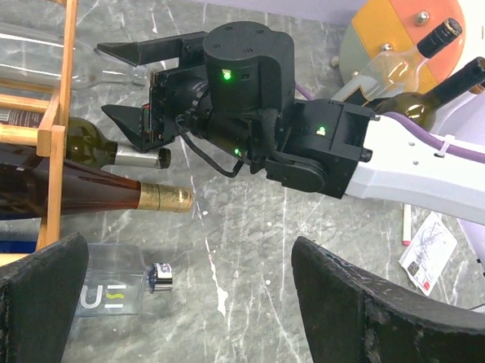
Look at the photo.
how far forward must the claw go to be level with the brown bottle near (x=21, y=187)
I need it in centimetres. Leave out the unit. 11.6
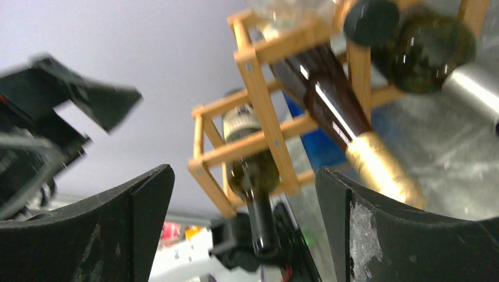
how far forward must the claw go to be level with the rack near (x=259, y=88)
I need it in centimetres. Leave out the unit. 11.8
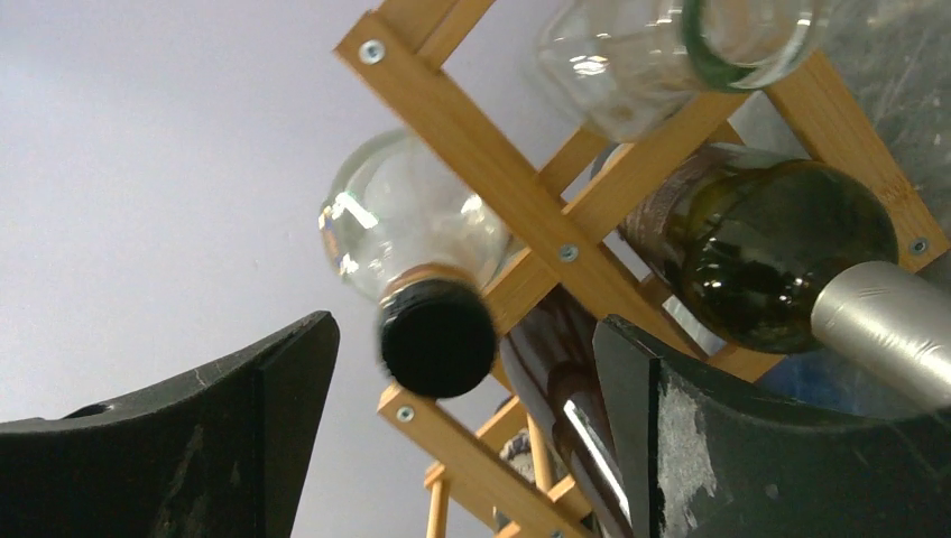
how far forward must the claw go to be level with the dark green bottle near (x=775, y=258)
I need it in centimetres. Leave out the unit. 2.1
